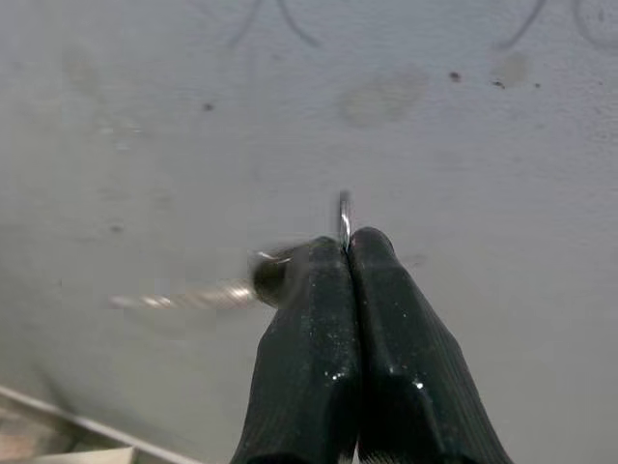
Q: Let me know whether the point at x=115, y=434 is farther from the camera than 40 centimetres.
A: yes
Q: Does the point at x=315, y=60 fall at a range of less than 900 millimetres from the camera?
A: yes
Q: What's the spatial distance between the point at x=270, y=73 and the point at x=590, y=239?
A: 34.2 centimetres
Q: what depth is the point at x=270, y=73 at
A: 39.2 centimetres
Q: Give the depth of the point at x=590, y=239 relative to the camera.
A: 35.9 centimetres
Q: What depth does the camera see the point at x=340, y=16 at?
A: 34.7 centimetres
